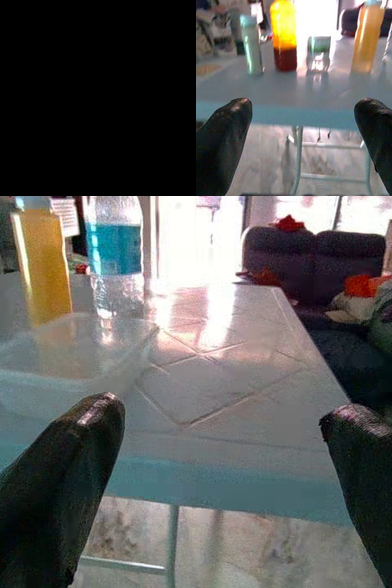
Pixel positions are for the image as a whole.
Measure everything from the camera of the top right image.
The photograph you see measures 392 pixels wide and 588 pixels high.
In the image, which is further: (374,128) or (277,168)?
(277,168)

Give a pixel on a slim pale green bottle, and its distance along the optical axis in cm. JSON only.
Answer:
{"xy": [250, 45], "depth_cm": 37.6}

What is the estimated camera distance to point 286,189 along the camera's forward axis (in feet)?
2.945

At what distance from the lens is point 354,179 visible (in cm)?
91.8

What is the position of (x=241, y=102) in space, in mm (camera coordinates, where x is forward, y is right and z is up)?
(91, -29, -3)

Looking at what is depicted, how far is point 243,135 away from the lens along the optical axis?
87 millimetres

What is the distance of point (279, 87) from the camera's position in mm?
349

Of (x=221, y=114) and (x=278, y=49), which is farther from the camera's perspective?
(x=278, y=49)

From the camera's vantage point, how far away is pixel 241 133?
0.082 metres

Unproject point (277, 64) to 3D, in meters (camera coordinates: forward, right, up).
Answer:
(0.417, -0.041, 0.085)

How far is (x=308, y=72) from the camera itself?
0.422 meters

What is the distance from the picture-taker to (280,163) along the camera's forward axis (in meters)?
1.048

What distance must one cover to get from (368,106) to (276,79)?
313 mm

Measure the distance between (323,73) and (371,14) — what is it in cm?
15.8

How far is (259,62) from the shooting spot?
1.332 feet

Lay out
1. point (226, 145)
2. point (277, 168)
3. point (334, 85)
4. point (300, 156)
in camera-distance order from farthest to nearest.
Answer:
point (277, 168) > point (300, 156) > point (334, 85) > point (226, 145)

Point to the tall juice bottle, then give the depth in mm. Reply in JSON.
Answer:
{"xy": [283, 34], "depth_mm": 374}

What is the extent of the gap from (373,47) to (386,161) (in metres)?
0.374

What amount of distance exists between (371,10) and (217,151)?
396mm
